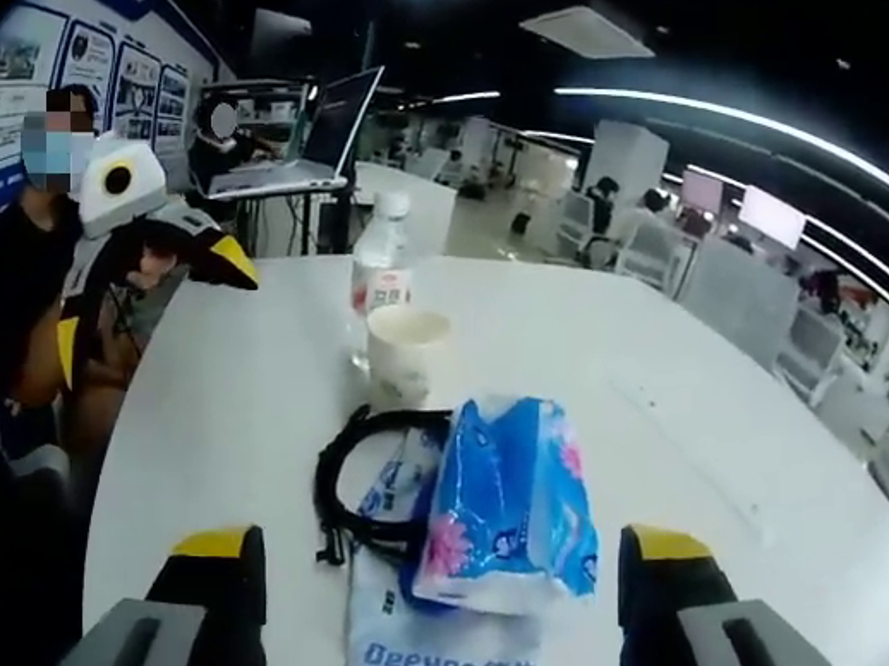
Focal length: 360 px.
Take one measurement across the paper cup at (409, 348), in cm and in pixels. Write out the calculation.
True size ≈ 9.2 cm
Endpoints: (408, 304), (411, 407)
Apparent size = √((411 - 408)² + (407 - 304)²) = 103 px
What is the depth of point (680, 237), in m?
2.183
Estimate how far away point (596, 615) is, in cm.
19.3
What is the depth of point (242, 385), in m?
0.331
